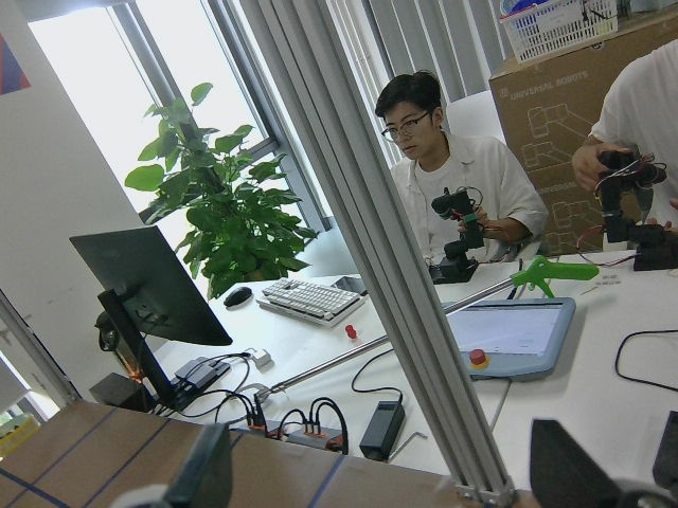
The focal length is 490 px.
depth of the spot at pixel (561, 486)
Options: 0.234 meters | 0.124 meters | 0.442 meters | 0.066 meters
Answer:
0.124 meters
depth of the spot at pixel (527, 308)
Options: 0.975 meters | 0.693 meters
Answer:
0.975 meters
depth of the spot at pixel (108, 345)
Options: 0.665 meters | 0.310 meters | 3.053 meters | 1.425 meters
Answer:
1.425 meters
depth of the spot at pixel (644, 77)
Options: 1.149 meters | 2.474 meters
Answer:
1.149 meters
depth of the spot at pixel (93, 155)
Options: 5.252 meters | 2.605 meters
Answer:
2.605 meters
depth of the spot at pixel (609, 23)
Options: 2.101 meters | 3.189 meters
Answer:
2.101 meters
